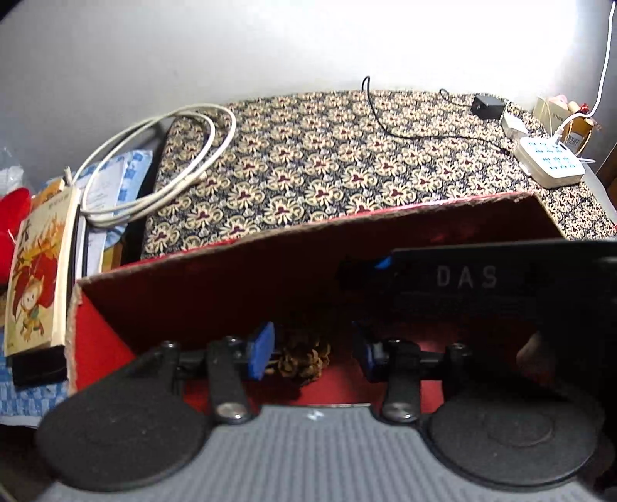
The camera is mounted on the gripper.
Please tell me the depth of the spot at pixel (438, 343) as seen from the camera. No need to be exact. ~219 mm.
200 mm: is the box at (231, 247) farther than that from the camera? No.
